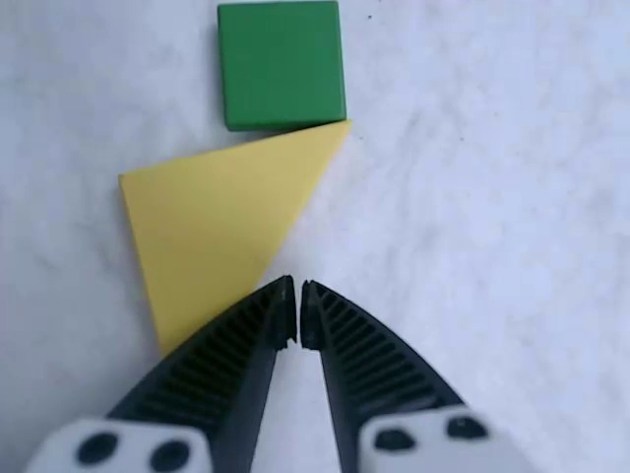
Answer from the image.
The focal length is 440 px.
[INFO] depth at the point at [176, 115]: 5.5 inches
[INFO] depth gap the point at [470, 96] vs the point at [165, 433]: 2.8 inches
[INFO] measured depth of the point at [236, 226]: 5.2 inches
